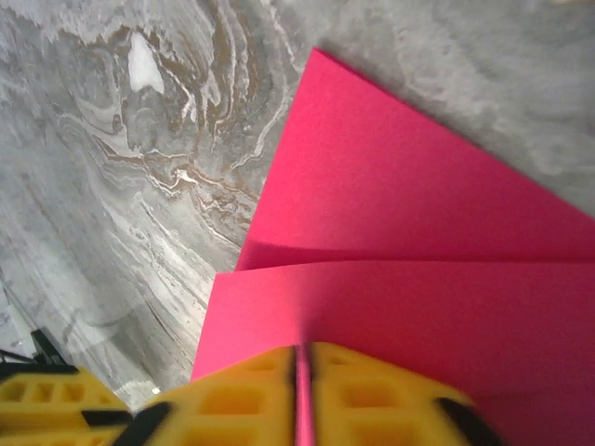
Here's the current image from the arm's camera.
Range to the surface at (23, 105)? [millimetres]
The camera is 217 millimetres from the surface at (23, 105).
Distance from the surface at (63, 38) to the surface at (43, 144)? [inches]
~3.5 inches
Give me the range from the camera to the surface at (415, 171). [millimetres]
It's about 64 millimetres away.
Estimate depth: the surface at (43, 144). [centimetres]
Maybe 21.3 centimetres.
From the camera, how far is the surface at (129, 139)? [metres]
Somewhere near 0.136 metres.
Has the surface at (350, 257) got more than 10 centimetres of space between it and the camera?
Nope.
